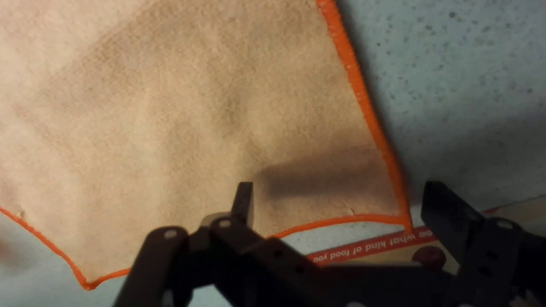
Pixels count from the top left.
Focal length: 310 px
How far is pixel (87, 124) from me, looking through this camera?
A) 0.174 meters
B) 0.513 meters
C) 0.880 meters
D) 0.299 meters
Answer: A)
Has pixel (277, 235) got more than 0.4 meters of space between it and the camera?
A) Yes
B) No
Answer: B)
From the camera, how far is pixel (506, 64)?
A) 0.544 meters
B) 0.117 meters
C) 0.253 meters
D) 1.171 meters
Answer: B)
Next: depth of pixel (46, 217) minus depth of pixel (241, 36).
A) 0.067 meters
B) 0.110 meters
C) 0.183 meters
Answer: B)
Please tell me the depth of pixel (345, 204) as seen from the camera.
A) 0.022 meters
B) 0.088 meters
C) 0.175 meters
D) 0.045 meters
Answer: C)
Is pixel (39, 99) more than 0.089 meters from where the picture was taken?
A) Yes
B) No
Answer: A)
